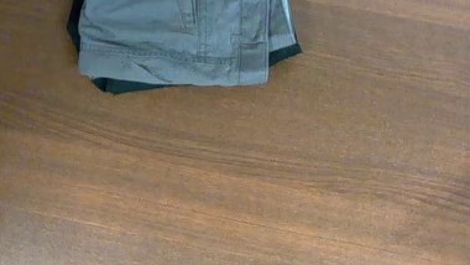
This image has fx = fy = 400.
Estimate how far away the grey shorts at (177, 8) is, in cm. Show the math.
Physical size ≈ 26.0 cm
Edge pixels: (83, 8), (288, 8)
Size in the image = 288 − 83 = 205 px
Distance = focal length × physical size / size in the image = 400 × 26.0 / 205 = 50.7 cm
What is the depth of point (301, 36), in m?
0.579
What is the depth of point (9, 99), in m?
0.544
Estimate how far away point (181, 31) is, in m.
0.514
